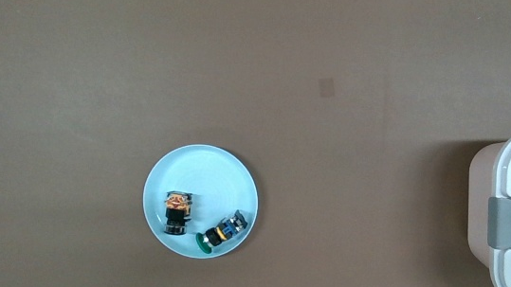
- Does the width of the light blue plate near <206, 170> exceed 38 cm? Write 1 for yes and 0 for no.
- 0
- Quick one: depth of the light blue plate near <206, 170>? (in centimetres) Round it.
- around 60 cm
